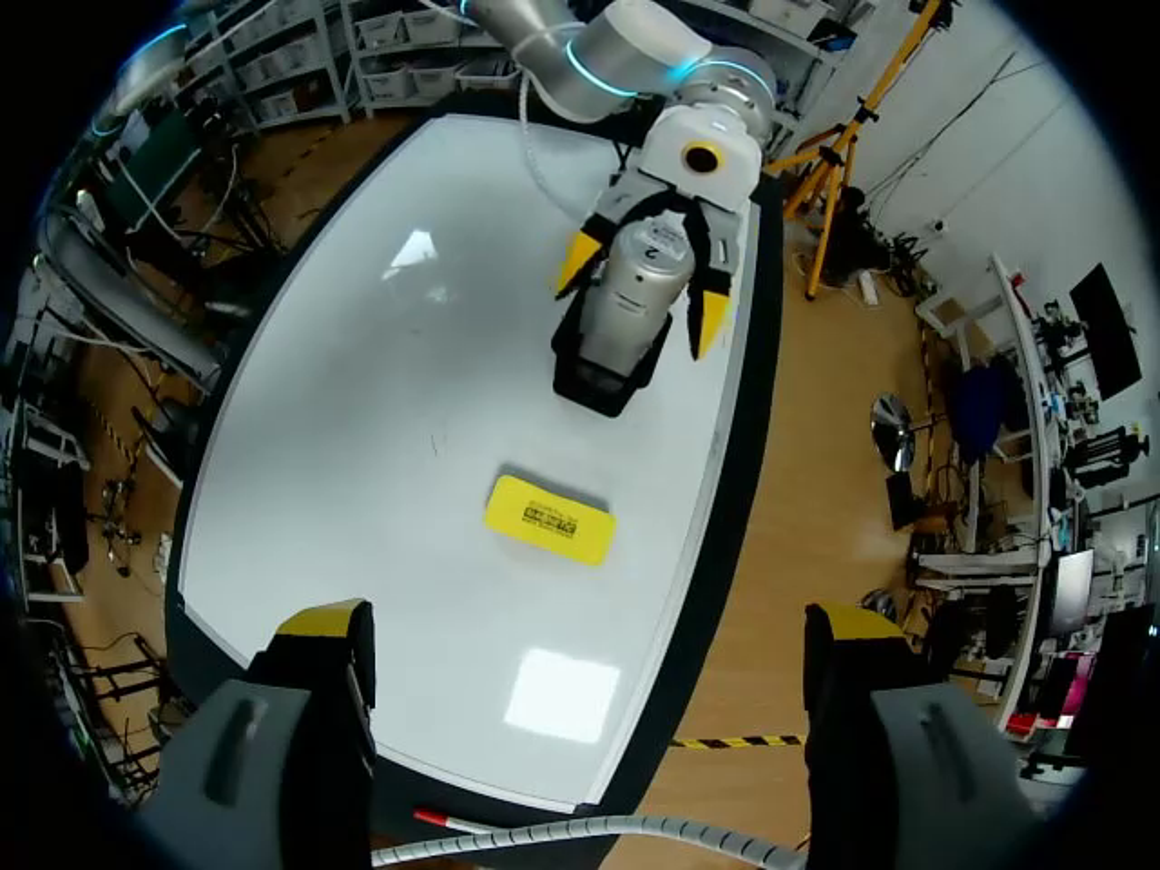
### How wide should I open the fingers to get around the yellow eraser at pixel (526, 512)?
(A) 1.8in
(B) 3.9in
(A)

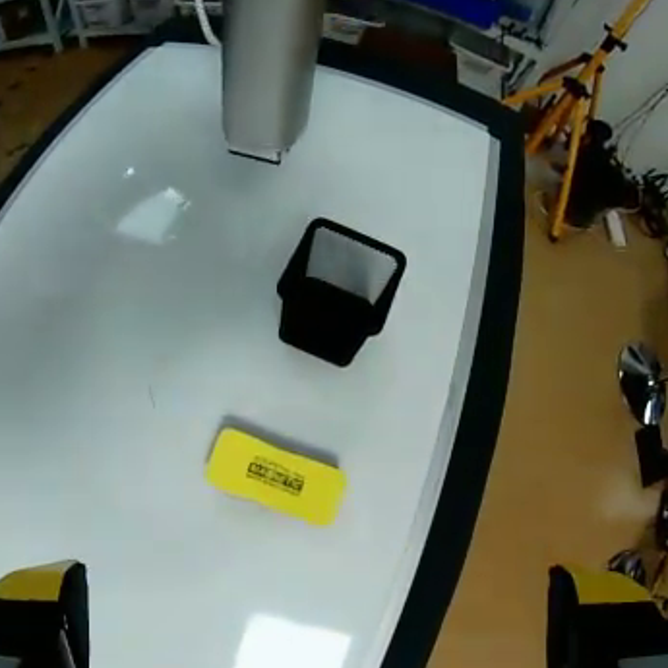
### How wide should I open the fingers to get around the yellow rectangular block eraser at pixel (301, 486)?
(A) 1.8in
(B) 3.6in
(A)

